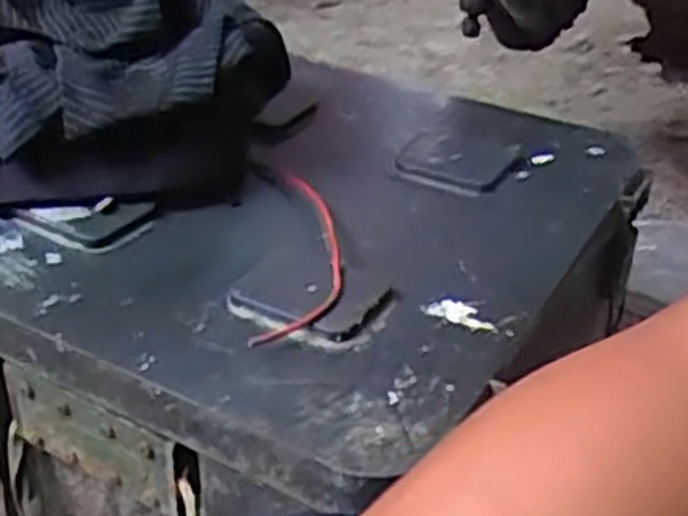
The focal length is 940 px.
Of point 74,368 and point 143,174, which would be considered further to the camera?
point 143,174

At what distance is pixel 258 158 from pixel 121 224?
0.361 feet

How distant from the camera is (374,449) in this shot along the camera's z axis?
0.388 m

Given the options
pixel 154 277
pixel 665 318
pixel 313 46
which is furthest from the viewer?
pixel 313 46

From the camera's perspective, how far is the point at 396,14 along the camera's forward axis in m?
1.627

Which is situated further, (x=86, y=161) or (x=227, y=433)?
(x=86, y=161)

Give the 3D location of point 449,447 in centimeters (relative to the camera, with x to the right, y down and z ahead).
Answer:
(3.5, 6.3, 31.0)

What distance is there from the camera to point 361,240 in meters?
0.528

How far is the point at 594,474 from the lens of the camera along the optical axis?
0.280 m

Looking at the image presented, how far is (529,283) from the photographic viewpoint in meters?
0.490

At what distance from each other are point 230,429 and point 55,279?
0.464 ft

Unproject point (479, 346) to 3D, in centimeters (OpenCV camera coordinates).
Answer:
(6.5, 4.2, 45.2)

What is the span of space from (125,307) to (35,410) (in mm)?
80

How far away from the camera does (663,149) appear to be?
3.869 feet

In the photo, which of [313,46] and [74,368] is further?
[313,46]

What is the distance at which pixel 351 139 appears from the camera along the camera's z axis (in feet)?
2.083

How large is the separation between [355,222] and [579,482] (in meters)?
0.286

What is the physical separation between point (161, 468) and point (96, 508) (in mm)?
107

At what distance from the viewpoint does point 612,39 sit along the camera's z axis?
169.2cm

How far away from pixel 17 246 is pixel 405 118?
0.919 feet

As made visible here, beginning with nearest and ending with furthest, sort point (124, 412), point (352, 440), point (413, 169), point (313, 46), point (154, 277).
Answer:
point (352, 440) → point (124, 412) → point (154, 277) → point (413, 169) → point (313, 46)

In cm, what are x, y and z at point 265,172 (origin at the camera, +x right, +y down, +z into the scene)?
(-4.9, -5.3, 58.5)

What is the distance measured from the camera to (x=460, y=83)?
1.469m
